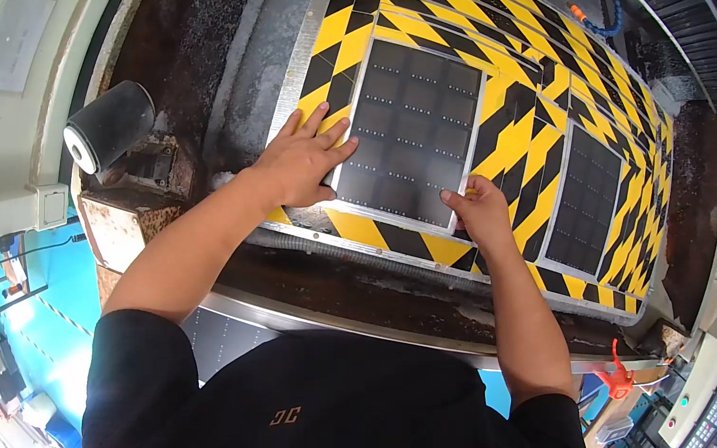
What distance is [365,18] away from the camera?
15.36 inches

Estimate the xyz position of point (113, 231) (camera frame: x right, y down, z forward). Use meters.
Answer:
(-0.295, 0.005, 0.265)

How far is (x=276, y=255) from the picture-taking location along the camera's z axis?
23.36 inches

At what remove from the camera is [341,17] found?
387 millimetres

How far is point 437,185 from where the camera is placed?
426mm

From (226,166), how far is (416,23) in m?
0.493

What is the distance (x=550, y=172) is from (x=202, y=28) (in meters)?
0.693

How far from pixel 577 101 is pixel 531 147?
17.7 cm

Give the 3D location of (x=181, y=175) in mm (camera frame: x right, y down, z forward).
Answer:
(-246, -71, 354)

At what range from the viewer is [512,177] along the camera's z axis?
1.439 ft

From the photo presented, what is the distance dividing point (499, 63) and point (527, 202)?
24.2cm

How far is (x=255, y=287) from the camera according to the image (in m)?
0.437

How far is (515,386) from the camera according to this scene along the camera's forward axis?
0.983 ft

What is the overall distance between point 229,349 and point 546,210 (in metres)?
0.594

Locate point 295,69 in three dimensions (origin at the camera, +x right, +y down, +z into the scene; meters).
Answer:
(-0.092, -0.238, 0.398)

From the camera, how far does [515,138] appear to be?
16.81 inches

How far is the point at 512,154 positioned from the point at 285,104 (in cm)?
36.9

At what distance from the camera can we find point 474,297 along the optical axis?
649 millimetres
